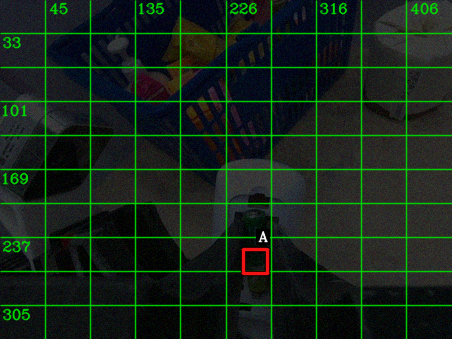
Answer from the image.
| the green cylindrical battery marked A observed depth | 14.7 cm |
